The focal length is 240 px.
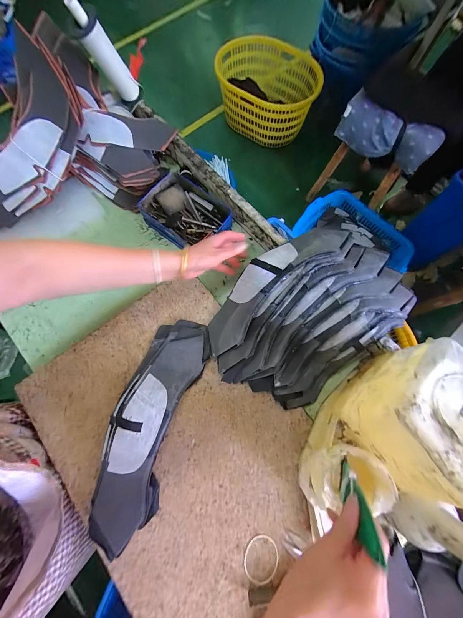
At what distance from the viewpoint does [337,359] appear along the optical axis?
16.97 inches

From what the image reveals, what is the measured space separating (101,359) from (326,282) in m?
0.430

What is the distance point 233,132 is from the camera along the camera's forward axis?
1548 mm

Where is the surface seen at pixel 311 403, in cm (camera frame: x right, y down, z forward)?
(14.3, 17.0, 43.1)

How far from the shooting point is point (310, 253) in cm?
42.6

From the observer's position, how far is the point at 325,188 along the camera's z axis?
1455 mm

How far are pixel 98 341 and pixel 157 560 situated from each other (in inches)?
14.26

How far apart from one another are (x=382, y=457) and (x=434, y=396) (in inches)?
4.40

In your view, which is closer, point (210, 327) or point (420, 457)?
point (420, 457)

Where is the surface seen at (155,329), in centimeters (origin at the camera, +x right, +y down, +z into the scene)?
(-14.7, 4.0, 46.4)

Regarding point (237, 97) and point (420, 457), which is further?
point (237, 97)

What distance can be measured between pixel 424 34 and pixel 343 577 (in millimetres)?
2143

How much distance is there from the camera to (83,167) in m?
0.513

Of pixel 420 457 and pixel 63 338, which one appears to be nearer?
pixel 420 457

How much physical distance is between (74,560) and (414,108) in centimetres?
178.7

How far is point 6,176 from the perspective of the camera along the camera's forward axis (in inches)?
17.79

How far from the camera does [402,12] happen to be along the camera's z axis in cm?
120.9

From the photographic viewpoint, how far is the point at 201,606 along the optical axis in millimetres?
353

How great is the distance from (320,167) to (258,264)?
123.0 centimetres

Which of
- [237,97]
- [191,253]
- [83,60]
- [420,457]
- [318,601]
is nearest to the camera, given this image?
[318,601]

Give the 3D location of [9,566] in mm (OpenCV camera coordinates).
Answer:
(-241, 279, 261)

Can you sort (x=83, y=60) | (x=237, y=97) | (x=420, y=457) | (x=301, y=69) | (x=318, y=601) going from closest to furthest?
(x=318, y=601)
(x=420, y=457)
(x=83, y=60)
(x=237, y=97)
(x=301, y=69)

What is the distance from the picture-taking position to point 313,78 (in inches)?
57.84
